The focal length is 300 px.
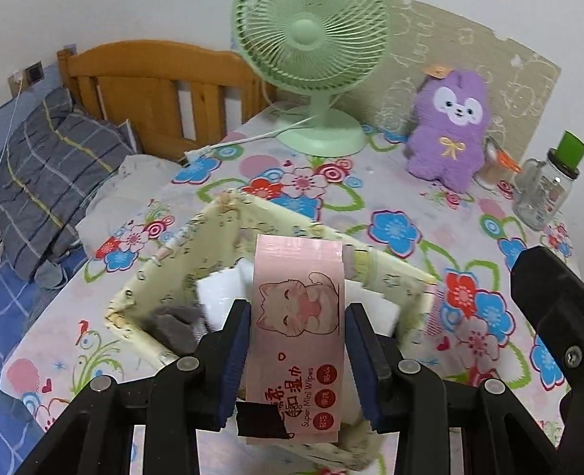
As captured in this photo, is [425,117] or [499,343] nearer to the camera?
[499,343]

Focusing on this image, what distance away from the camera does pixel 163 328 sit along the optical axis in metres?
0.19

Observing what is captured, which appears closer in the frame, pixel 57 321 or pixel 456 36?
pixel 57 321

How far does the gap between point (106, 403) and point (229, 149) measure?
46.6 centimetres

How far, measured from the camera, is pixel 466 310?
301mm

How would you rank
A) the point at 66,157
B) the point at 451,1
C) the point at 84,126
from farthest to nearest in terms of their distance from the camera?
the point at 84,126 > the point at 66,157 > the point at 451,1

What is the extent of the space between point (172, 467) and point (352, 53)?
40.4 centimetres

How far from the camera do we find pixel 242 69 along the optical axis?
56.9 cm

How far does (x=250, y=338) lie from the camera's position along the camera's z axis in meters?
0.11

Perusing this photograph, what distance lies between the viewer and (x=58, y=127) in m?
0.73

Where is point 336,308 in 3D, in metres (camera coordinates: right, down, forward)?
(0.019, 0.030, 0.124)

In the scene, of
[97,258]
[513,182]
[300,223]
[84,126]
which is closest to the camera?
[300,223]

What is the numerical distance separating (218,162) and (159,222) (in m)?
0.15

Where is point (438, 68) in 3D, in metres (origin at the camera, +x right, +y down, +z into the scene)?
(0.260, -0.299, 0.419)

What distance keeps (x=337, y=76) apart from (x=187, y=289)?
0.32m

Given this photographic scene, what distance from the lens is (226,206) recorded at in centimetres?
25.6

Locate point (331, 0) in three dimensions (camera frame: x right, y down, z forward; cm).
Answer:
(4.6, -27.9, 26.5)

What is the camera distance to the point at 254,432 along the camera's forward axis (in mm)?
100

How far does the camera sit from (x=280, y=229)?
255 millimetres

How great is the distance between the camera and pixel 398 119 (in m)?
0.55

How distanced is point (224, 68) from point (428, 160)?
19.00 inches

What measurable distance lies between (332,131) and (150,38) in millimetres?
596

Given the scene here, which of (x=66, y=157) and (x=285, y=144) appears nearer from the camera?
(x=285, y=144)
